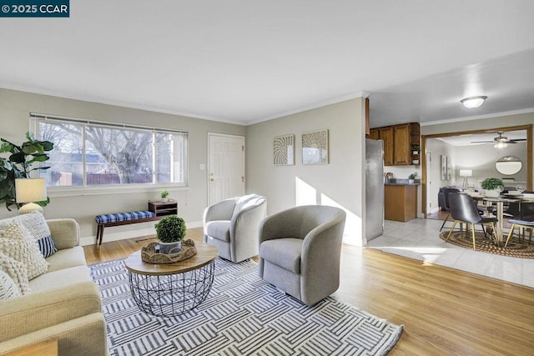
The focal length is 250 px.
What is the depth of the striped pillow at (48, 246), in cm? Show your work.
Opposite edges: (43, 237), (51, 256)
True size ≈ 17.7 cm
Size in the image = √((51 - 43)² + (256 - 237)²) = 21 px
Depth = focal length × true size / size in the image = 250 × 17.7 / 21 = 210.7 cm
